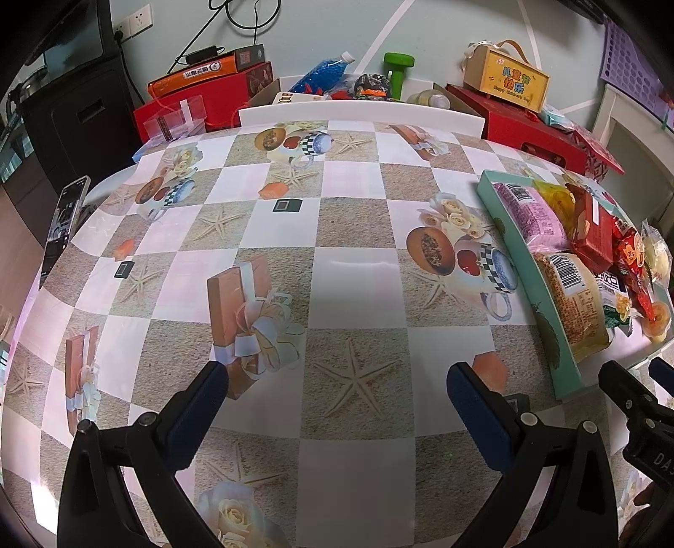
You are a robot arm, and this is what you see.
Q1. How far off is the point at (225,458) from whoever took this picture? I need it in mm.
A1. Approximately 114 millimetres.

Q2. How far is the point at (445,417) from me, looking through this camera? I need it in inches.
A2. 4.9 inches from the camera.

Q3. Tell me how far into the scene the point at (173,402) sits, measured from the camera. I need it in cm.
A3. Its depth is about 6.8 centimetres.

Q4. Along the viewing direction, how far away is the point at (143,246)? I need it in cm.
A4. Roughly 20.5 centimetres.

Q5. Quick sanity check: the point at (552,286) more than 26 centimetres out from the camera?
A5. No

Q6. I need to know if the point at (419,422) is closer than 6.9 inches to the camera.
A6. Yes

